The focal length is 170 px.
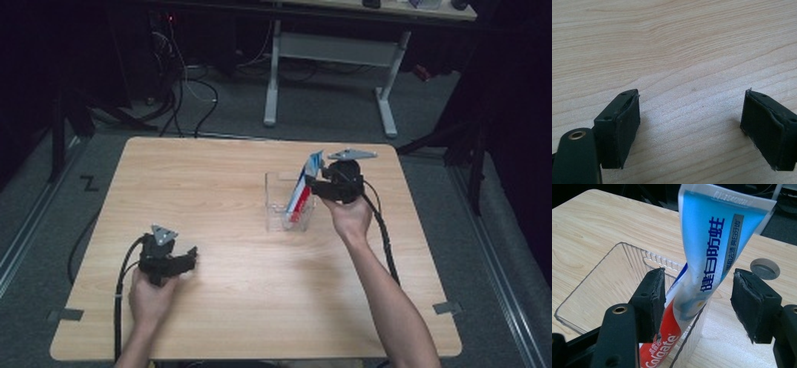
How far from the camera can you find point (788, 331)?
0.191 feet

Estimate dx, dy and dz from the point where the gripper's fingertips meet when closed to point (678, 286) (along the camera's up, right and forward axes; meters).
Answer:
(0.001, -0.014, -0.016)

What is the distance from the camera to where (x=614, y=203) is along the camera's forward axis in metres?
0.465

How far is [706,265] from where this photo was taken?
0.093 metres

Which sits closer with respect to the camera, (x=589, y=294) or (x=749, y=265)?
(x=589, y=294)

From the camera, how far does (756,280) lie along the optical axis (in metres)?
0.085

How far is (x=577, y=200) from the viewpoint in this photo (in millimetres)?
495

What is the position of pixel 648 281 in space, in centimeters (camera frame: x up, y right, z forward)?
(-0.3, -1.3, 8.7)

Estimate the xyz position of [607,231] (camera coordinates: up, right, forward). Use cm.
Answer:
(10.3, -15.2, 39.1)

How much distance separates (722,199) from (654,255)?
9.3cm

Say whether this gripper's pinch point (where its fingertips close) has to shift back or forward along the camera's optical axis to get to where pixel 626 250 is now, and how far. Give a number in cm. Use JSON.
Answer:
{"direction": "forward", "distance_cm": 7.2}

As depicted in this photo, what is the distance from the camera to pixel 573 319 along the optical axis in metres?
0.156

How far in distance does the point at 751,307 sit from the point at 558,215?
530 mm

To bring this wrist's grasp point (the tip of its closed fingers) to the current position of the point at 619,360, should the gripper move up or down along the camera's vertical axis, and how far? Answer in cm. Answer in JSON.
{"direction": "down", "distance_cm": 1.7}

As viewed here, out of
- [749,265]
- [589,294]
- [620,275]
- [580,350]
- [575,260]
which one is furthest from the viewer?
[575,260]

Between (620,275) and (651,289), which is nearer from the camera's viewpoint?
(651,289)

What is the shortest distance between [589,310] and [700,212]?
14.9 cm

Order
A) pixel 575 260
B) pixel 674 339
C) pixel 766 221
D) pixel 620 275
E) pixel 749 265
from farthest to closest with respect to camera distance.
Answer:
1. pixel 766 221
2. pixel 575 260
3. pixel 749 265
4. pixel 620 275
5. pixel 674 339

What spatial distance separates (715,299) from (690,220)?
190mm

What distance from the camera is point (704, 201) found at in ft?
0.265

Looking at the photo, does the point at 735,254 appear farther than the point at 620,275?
No

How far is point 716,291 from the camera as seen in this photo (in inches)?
10.30

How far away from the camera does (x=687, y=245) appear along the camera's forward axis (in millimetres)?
90

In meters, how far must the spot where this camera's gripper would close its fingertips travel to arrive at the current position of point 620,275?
0.115

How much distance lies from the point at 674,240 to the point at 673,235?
0.62 inches

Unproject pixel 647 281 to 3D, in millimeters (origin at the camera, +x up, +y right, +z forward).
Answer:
(-3, -13, 88)

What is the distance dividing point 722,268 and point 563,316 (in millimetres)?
138
